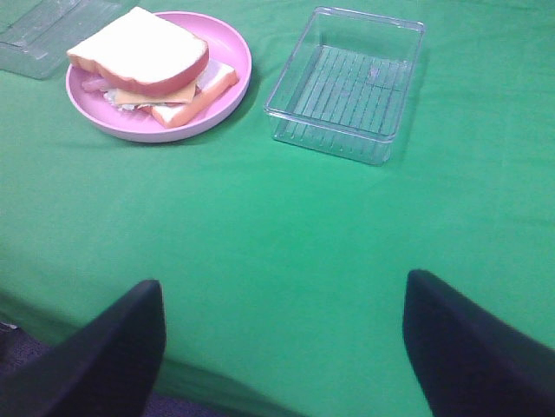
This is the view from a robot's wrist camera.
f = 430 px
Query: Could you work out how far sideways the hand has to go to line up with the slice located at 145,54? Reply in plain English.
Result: 0.137 meters to the left or so.
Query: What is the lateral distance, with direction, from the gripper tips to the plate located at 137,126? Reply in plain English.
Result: I'd say 0.146 meters to the left.
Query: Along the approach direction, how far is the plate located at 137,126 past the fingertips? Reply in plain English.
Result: 0.374 meters in the pointing direction.
